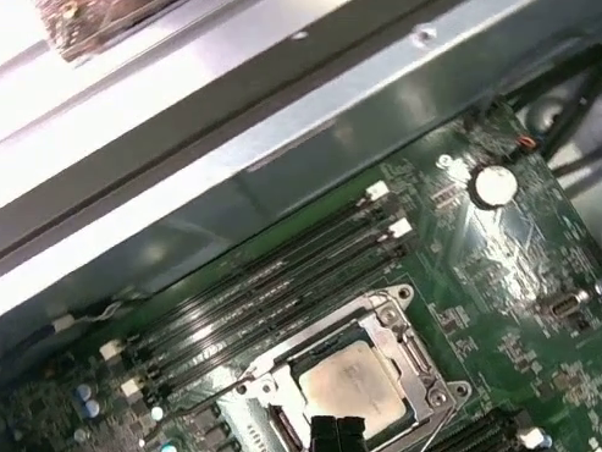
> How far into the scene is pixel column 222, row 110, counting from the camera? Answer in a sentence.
Looking through the camera, pixel column 222, row 110 is about 98 mm away.
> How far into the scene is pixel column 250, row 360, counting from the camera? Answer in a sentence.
Looking through the camera, pixel column 250, row 360 is about 239 mm away.
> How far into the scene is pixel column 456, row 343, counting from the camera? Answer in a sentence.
Looking through the camera, pixel column 456, row 343 is about 237 mm away.
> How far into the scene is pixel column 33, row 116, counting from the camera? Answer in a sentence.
Looking through the camera, pixel column 33, row 116 is about 281 mm away.
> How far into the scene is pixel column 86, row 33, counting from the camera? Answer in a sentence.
Looking through the camera, pixel column 86, row 33 is about 276 mm away.
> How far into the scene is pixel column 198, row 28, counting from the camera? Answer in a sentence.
Looking through the camera, pixel column 198, row 28 is about 285 mm away.
